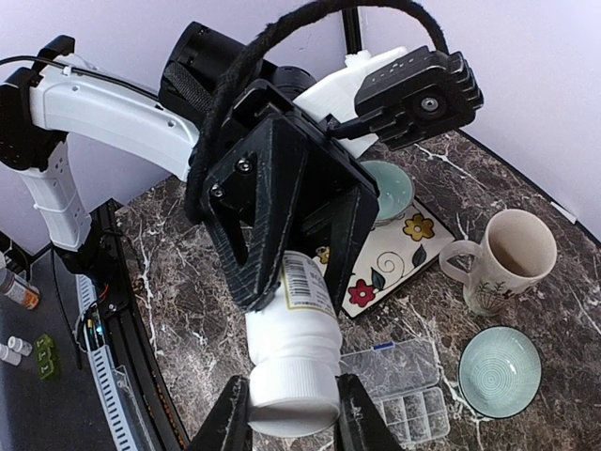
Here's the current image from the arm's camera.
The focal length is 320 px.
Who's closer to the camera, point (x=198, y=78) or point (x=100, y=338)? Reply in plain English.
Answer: The closer one is point (x=198, y=78).
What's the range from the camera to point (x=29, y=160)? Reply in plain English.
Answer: That's 254 mm.
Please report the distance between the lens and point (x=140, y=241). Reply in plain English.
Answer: That's 591 mm.
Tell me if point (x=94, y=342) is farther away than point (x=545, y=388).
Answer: yes
